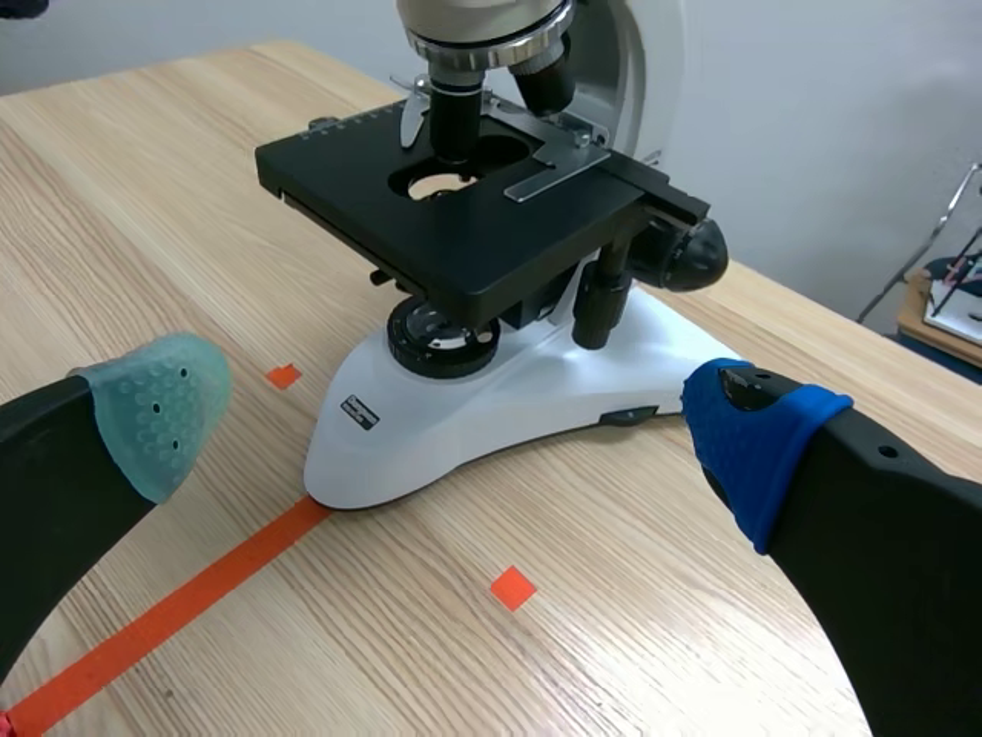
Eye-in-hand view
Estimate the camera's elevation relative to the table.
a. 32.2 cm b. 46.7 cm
a
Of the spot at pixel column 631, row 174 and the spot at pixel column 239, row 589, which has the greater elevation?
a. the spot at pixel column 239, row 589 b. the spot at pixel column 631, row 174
b
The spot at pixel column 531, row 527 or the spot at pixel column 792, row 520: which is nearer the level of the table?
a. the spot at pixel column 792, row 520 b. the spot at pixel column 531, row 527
b
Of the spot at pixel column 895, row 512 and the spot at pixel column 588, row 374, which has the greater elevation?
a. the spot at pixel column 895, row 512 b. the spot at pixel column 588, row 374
a
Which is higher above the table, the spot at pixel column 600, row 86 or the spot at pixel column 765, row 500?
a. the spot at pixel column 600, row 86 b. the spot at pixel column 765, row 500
b
